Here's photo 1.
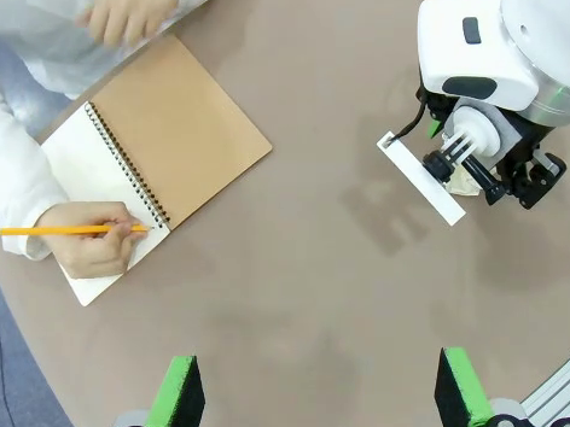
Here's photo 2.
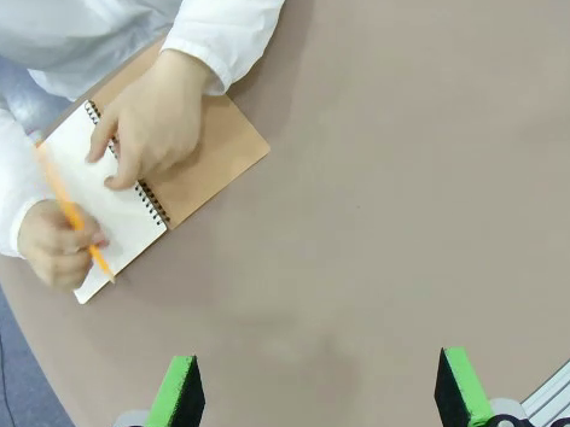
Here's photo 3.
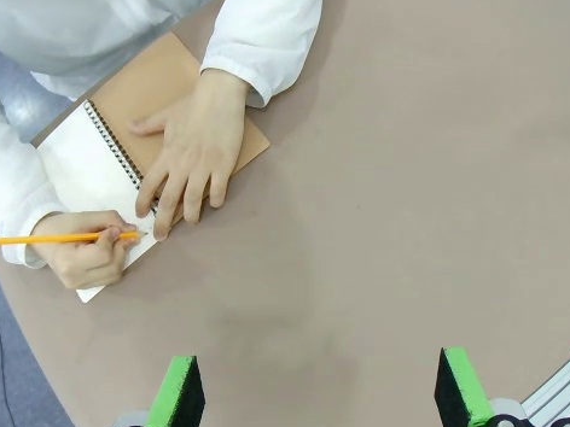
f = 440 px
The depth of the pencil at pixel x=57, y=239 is 40.5 cm.
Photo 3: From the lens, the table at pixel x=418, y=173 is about 44.0 cm away.
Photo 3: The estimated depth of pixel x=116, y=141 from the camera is 48.7 cm.
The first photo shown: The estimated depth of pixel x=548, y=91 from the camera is 21.2 cm.
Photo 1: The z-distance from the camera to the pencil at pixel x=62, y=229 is 41.4 cm.
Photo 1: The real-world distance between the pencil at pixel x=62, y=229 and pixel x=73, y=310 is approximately 11.3 cm.
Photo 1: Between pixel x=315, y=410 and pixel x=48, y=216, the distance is 34.9 cm.
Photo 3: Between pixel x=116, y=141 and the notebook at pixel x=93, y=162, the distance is 3.7 cm.
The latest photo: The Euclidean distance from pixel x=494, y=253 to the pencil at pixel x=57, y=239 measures 44.9 cm.
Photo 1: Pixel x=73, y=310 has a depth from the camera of 46.7 cm.
